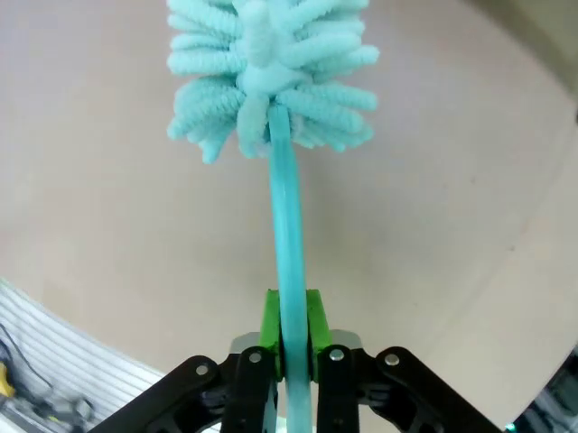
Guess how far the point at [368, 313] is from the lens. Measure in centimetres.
I'd say 26.8 cm.
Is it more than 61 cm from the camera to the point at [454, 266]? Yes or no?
no
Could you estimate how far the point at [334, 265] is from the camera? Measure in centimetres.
Roughly 25.5 cm from the viewpoint.
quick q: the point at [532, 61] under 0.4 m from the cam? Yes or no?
yes
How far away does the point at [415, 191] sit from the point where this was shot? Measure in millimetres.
Estimated at 236 mm.
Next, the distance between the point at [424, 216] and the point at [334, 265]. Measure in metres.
My estimate is 0.082 m.
